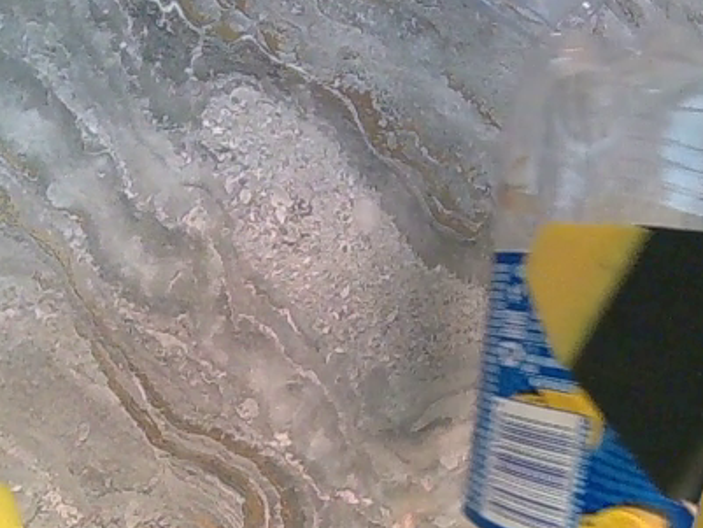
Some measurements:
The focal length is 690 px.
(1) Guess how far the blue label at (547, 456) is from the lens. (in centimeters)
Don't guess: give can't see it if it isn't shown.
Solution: 17.4
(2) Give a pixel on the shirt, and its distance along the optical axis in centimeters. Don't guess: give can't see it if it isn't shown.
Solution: can't see it
